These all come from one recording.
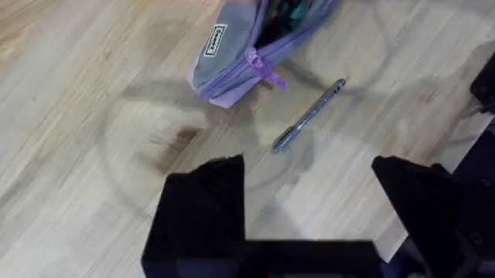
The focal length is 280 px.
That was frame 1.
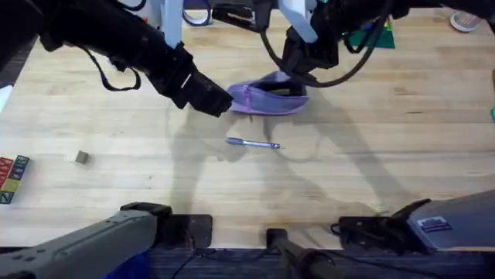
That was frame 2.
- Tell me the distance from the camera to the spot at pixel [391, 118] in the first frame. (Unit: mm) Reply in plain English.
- The z-distance from the camera to the spot at pixel [391, 118] in the first frame is 427 mm.
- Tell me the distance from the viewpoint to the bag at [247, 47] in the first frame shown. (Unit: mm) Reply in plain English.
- The z-distance from the camera to the bag at [247, 47] in the first frame shown is 287 mm.
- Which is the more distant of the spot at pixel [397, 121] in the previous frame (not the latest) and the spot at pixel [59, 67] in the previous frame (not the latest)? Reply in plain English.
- Comparing the spot at pixel [59, 67] in the previous frame (not the latest) and the spot at pixel [397, 121] in the previous frame (not the latest), the more distant object is the spot at pixel [397, 121] in the previous frame (not the latest).
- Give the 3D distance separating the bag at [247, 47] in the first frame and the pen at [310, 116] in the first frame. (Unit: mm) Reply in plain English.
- The pen at [310, 116] in the first frame lies at a distance from the bag at [247, 47] in the first frame of about 154 mm.
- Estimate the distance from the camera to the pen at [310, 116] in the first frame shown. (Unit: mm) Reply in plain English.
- Relative to the camera, the pen at [310, 116] in the first frame shown sits at a depth of 397 mm.
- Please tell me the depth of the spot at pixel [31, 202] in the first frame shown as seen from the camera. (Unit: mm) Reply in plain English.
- The spot at pixel [31, 202] in the first frame shown sits 348 mm from the camera.
